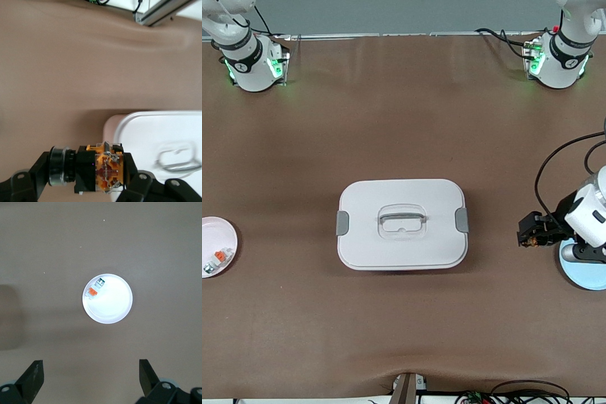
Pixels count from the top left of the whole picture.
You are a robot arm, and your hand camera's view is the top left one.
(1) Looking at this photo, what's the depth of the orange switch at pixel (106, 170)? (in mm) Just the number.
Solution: 133
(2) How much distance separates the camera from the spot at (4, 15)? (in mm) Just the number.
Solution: 400
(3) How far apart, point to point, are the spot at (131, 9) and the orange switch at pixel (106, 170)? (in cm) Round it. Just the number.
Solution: 52
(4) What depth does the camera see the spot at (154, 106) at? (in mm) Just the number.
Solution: 552
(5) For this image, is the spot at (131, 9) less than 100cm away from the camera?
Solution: yes
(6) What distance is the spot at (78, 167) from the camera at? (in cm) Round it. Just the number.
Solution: 13
